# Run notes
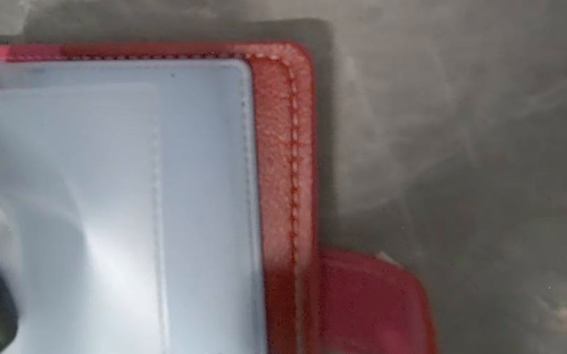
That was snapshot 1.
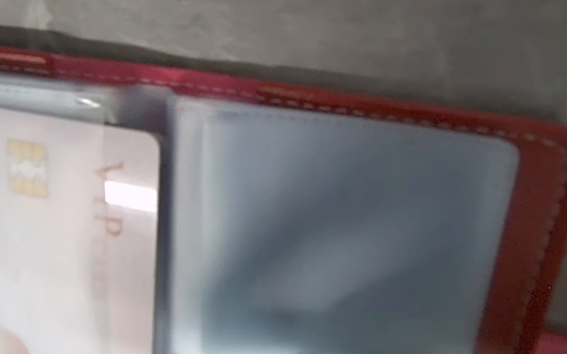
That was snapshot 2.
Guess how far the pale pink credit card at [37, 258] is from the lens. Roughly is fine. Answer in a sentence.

The pale pink credit card at [37, 258] sits about 109 mm away.

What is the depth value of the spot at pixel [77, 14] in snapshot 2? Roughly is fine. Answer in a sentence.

The spot at pixel [77, 14] in snapshot 2 sits about 90 mm away.

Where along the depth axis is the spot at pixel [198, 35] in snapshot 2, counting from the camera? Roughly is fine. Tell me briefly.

Roughly 90 mm from the viewpoint.

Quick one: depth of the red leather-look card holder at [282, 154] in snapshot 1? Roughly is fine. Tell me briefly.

Roughly 98 mm from the viewpoint.

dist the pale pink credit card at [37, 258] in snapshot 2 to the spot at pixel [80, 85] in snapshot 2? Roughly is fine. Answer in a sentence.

They're about 41 mm apart.

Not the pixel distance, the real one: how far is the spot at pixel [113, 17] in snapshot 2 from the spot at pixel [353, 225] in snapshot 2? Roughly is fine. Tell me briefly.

Straight line: 61 mm.

